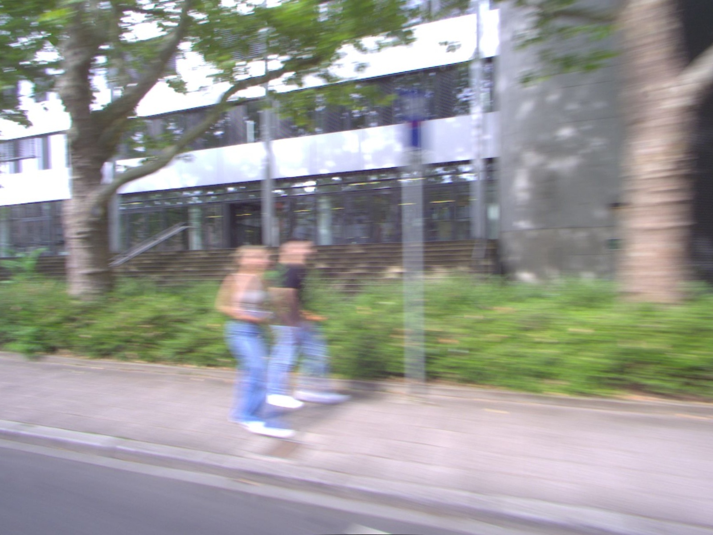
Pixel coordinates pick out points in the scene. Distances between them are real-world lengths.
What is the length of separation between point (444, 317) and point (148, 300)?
5.29m

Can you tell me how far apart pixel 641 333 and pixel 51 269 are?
20370 millimetres

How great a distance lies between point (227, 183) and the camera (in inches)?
839

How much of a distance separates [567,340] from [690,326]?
1117 millimetres

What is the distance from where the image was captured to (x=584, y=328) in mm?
4700

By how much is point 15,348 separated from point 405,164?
6.90 m

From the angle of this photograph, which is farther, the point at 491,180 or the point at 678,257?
the point at 491,180

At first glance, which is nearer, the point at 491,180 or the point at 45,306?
the point at 45,306

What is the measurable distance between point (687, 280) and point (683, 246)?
1.20 feet

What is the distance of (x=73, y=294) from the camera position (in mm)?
7628

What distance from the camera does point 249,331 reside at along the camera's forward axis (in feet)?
13.3

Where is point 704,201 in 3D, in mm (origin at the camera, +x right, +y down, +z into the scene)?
(8474, -1545, 10460)

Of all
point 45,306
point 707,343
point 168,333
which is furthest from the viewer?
point 45,306

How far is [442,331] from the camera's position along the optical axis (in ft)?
17.6

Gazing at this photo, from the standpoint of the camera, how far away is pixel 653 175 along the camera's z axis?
4.49 metres

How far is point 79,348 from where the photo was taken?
6.86m

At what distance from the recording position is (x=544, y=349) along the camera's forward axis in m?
4.78

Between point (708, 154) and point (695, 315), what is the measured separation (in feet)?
28.1

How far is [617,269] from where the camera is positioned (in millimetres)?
11157

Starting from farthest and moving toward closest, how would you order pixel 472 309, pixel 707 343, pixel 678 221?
pixel 472 309 → pixel 678 221 → pixel 707 343

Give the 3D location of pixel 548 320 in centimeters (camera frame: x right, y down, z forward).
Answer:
(230, 61, 515)

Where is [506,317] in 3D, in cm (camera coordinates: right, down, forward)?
(187, 60, 540)

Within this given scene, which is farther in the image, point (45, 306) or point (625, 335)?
point (45, 306)
